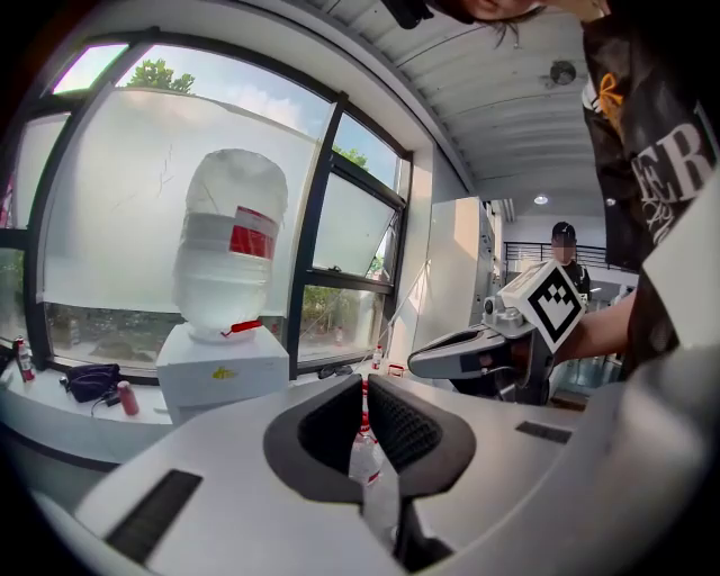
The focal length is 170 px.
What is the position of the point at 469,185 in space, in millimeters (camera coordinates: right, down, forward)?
(1572, -1549, 2011)

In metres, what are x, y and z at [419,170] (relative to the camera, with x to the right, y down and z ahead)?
(0.589, -1.248, 1.499)

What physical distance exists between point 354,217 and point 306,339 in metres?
1.00

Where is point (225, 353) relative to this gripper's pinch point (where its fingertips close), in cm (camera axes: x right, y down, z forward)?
(-31.0, 8.7, 19.4)

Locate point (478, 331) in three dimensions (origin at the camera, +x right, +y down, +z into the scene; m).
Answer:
(0.144, 0.050, 0.183)

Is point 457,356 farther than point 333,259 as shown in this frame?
No

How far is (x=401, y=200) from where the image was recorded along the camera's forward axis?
5.014 ft

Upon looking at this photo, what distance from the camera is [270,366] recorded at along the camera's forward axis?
361mm

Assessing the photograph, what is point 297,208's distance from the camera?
97.3 centimetres

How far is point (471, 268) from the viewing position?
1.11m

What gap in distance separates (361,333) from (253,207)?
1.44 metres

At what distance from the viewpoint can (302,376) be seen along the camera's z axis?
3.444 feet

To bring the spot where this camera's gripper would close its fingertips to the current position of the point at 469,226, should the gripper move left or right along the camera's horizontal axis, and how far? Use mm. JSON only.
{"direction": "right", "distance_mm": 814}

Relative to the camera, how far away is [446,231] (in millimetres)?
1280

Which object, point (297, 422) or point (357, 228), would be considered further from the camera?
point (357, 228)

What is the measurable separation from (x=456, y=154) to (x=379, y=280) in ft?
5.92

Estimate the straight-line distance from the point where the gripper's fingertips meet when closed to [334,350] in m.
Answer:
1.40

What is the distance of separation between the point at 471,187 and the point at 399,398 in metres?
3.00

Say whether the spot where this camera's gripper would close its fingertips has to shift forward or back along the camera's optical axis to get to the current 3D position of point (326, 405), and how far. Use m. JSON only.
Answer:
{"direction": "back", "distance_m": 0.043}

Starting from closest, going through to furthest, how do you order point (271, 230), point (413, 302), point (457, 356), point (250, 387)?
point (457, 356) < point (250, 387) < point (271, 230) < point (413, 302)

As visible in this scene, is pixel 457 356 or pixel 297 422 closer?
pixel 297 422

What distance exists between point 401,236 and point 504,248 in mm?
6941

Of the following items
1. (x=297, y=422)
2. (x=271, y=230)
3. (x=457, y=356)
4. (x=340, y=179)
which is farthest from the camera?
(x=340, y=179)

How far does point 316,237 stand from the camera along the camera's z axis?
1018 mm

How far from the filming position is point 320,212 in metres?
1.00

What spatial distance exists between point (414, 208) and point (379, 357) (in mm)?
1405

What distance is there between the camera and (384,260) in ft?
5.21
